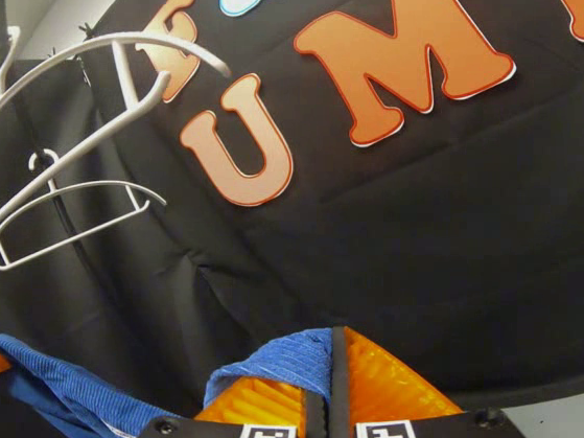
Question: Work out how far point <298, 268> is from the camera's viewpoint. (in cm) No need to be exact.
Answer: From the viewpoint of this photo, point <298, 268> is 85cm away.

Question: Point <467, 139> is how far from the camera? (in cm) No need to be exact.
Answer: Measured from the camera, point <467, 139> is 54cm away.

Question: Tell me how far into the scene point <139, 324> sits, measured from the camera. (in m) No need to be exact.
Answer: Point <139, 324> has a depth from the camera of 0.85m.

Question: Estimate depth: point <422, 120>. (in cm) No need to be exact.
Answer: Along the camera's viewing axis, point <422, 120> is 57cm out.

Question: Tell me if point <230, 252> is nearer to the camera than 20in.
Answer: No

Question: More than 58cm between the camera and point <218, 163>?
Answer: Yes

